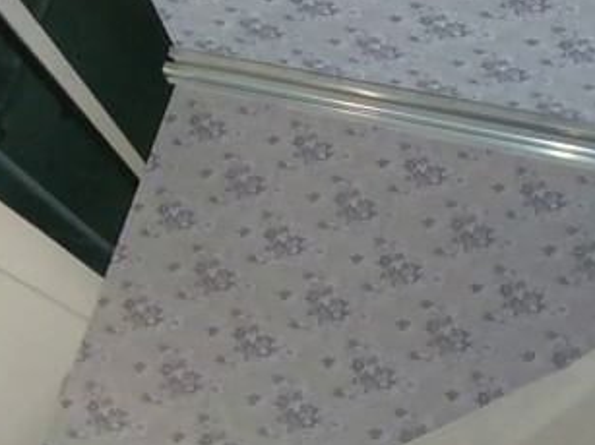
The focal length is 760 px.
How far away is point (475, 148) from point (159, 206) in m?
0.362

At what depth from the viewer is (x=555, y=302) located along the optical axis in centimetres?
77.8

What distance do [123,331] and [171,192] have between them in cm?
16.8

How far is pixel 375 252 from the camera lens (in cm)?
82.0

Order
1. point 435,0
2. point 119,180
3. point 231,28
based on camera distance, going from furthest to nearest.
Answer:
point 119,180, point 231,28, point 435,0

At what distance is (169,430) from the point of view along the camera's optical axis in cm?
77.9

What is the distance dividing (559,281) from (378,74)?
29.3 cm

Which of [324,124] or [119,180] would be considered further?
[119,180]

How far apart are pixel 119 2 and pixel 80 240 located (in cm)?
100.9

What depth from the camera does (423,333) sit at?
0.784 m

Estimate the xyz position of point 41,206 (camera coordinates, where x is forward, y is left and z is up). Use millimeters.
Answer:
(2880, 978, 63)

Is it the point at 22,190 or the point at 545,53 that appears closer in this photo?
the point at 545,53

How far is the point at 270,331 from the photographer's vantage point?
0.803 meters

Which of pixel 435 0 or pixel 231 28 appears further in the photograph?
pixel 231 28

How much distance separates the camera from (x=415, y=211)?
2.724ft

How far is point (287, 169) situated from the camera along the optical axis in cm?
86.4

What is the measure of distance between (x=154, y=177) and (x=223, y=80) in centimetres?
14.0

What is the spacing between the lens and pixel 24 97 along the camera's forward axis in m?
2.662

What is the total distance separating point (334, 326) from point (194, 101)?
1.050 ft

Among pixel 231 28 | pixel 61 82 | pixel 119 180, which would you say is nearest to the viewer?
pixel 231 28

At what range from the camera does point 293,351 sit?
2.604ft

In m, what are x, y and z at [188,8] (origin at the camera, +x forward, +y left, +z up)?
(0.818, 0.117, 0.230)

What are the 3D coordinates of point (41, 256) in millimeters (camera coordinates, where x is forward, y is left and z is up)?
(2691, 915, -121)
